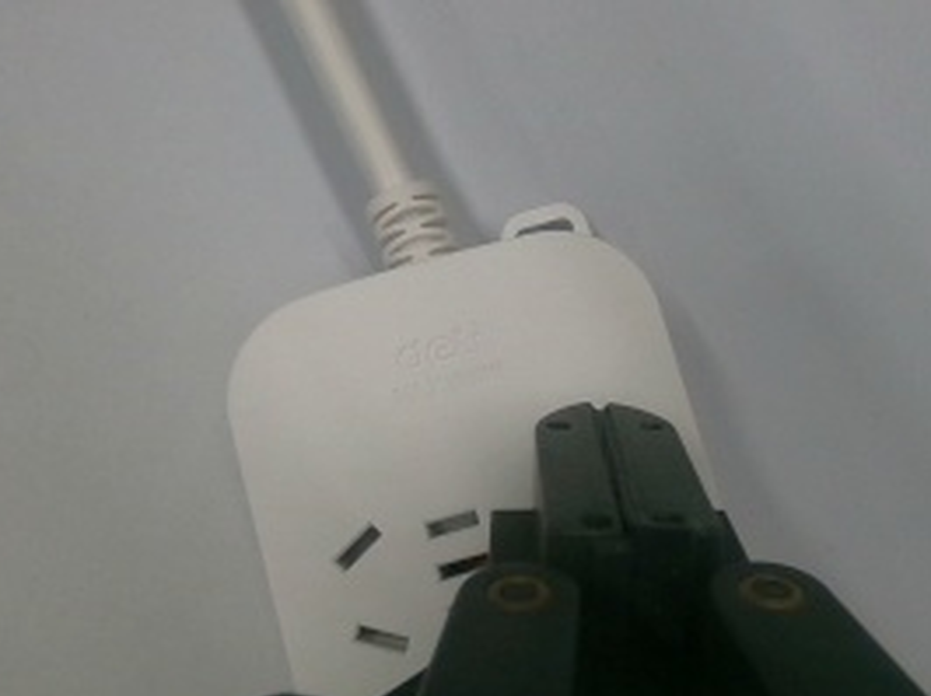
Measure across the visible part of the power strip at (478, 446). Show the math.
Actual span ≈ 6.3 cm
Opposite edges: (259, 530), (678, 371)
Span in the image = √((678 - 259)² + (530 - 371)²) = 448 px
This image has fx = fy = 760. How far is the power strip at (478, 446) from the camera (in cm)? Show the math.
Depth = focal length · actual span / span in the image = 760 · 6.3 / 448 = 10.7 cm
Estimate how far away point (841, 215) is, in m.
0.14
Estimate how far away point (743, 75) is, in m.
0.15
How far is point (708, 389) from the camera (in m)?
0.14
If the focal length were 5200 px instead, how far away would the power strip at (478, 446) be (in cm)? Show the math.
Depth = focal length · actual span / span in the image = 5200 · 6.3 / 448 = 73.1 cm
